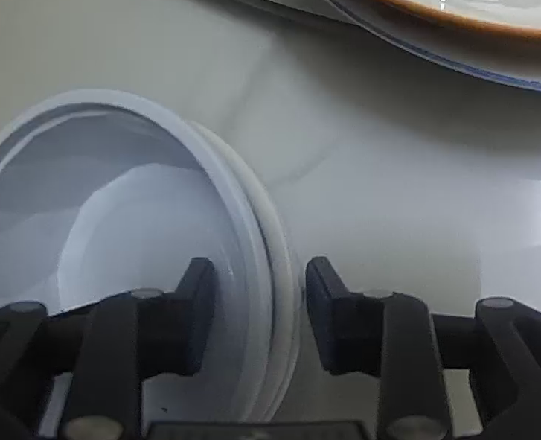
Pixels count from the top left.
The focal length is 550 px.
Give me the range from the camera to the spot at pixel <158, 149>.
approx. 0.159 meters
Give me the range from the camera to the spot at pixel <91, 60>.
approx. 0.241 meters
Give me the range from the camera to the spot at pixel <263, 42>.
approx. 0.207 meters
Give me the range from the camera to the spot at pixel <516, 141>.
approx. 0.167 meters
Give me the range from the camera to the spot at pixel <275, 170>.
approx. 0.200 meters
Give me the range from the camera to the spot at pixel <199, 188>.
approx. 0.162 meters
